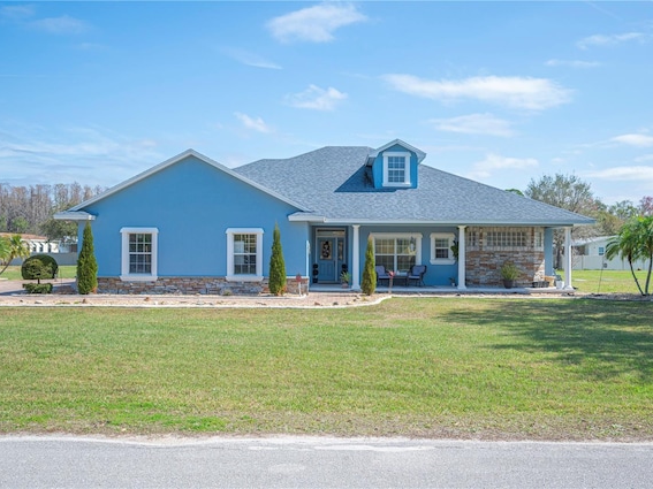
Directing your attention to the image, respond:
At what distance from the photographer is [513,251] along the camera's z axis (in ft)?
81.0

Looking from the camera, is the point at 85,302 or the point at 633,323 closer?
the point at 633,323

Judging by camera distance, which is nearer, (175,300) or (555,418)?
(555,418)

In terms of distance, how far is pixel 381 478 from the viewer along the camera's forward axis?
487 centimetres

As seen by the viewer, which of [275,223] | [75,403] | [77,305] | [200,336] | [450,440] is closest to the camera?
[450,440]

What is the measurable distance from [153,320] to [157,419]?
7.78 metres

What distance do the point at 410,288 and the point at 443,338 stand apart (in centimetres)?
1240

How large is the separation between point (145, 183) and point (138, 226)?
5.06ft

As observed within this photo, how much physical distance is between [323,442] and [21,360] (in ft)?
19.0

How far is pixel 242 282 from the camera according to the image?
2146 centimetres

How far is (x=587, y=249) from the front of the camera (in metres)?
57.5

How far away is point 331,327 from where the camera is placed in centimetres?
1291

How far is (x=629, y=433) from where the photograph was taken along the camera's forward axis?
239 inches

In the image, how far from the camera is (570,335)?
12054mm

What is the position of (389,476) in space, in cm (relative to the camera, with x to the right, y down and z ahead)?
(51, 188, 490)

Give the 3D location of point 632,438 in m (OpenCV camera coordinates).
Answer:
(3.00, 1.90, 5.91)

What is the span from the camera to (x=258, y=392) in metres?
7.51

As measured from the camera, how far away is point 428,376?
8374 millimetres

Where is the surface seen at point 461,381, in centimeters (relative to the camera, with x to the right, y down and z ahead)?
(181, 184, 812)

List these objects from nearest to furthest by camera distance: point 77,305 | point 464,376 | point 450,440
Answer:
point 450,440 < point 464,376 < point 77,305

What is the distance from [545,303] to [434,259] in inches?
265

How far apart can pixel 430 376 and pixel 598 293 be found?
16.5 meters
